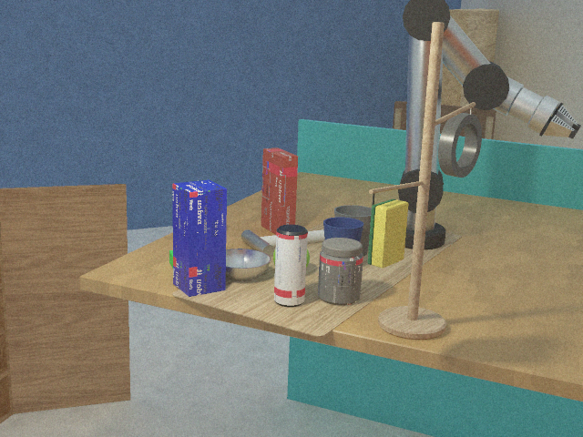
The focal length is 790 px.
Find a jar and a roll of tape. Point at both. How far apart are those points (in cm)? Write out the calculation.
Jar: at (340, 271), depth ≈ 133.4 cm
Roll of tape: at (451, 141), depth ≈ 127.0 cm
Offset in the image plane ≈ 27.7 cm
Depth offset = 133.4 - 127.0 = 6.4 cm
Straight-line distance = sqrt(offset in the image plane^2 + depth offset^2) = sqrt(27.7^2 + 6.4^2) = 28.4 cm
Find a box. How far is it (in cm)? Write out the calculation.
Pixel: (199, 237)
Opposite edges: (199, 181), (199, 294)
Size in the image = 294 - 181 = 113 px
Physical size ≈ 19.7 cm
Depth = focal length * physical size / size in the image = 790 * 19.7 / 113 = 137.7 cm
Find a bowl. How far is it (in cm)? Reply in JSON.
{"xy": [245, 260], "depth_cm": 151.2}
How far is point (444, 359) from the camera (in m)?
1.193
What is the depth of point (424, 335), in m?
1.234
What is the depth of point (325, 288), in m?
1.353
